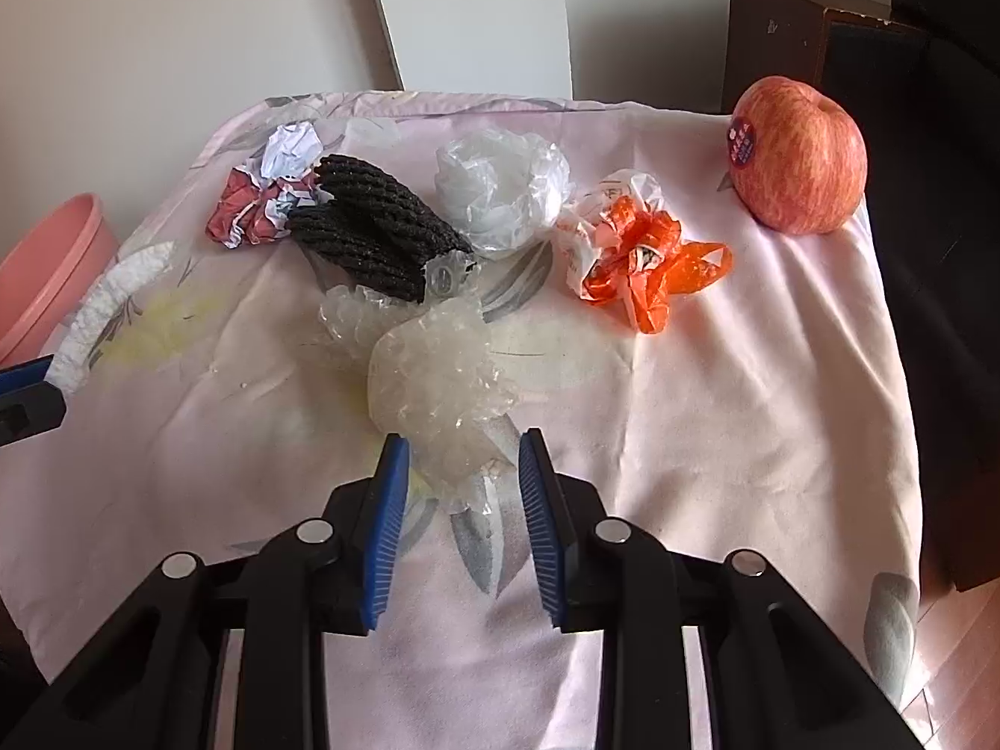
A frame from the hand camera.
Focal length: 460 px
[request] Please work out how wide the white plastic bag near <499, 183> is. (Unit: inches)
[reply] Roughly 2.2 inches.
[request] Depth to the red apple, please. (Unit: inches)
[reply] Roughly 6.1 inches.
[request] Between the red apple near <797, 152> and the white plastic bag near <499, 183>, what's the distance in inches?
[reply] The distance is about 5.5 inches.
